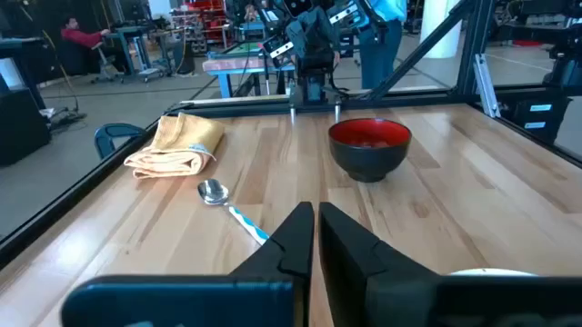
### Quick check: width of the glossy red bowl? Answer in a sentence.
I'd estimate 0.099 m.

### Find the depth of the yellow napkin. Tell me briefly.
Somewhere near 0.460 m.

